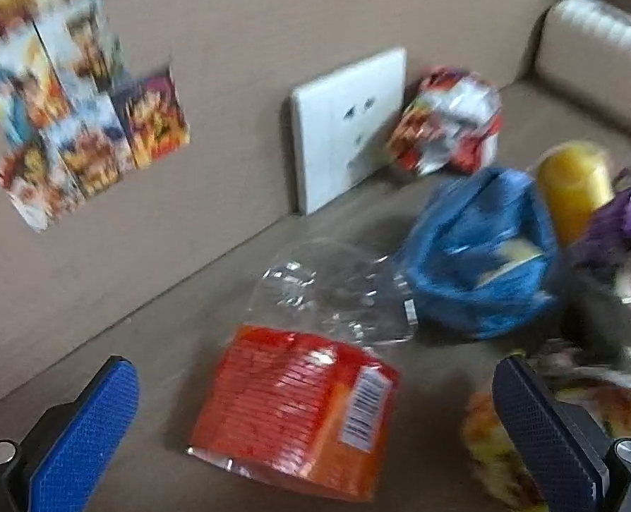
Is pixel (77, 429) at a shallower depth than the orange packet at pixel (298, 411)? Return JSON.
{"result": true}
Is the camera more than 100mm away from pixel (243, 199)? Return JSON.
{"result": true}
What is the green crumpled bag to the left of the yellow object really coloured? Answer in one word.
Blue
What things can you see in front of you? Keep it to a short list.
Wrappers, blue bag, wall socket, stickers, yellow object
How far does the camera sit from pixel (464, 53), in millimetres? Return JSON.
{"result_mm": 296}
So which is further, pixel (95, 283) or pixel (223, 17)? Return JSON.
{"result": "pixel (95, 283)"}
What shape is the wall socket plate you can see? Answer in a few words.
Flat rectangle
